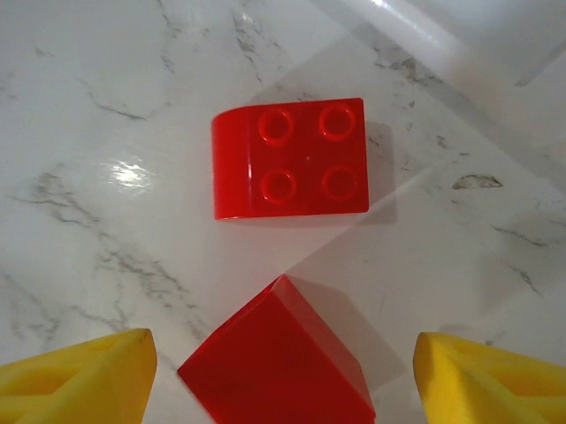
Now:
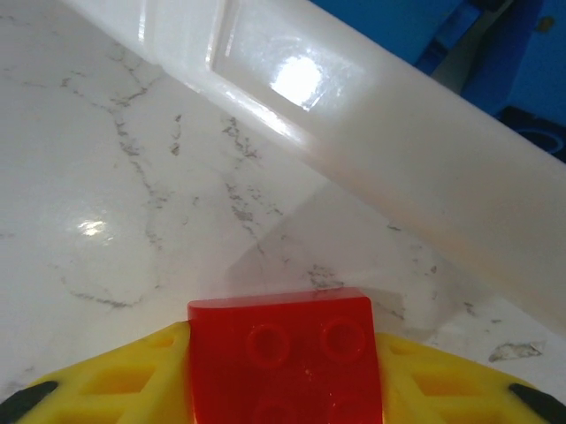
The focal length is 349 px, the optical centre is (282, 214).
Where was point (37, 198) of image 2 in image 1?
[72, 24]
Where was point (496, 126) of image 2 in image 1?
out of view
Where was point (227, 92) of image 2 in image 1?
out of view
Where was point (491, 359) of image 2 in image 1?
[454, 186]
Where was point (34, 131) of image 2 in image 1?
out of view
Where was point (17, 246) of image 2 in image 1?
[54, 64]
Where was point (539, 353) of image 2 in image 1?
[500, 185]
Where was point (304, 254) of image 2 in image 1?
[296, 83]
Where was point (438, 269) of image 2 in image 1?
[416, 104]
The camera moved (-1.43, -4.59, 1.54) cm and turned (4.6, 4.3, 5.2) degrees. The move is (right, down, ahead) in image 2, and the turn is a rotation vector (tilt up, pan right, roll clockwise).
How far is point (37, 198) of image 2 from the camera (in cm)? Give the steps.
Same point in image 1: (72, 24)
Lens distortion: small
Without the rotation = (72, 24) rotated by (-4.6, -4.3, -5.2) degrees = (28, 71)
Disparity in y = 71 − 198 = -127 px
Pixels from centre = 71 − 214 = -143 px
Depth = (focal length × move down − pixels from centre × move ahead) / disparity = (349 × (-4.59) − (-143) × 1.54) / (-127) = (-1601.91 − (-220.22)) / (-127) = -1381.69 / (-127) = 10.9 cm
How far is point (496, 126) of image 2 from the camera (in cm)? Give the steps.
Same point in image 1: out of view, so can't triangulate
Estimated depth ≈ 6.0 cm
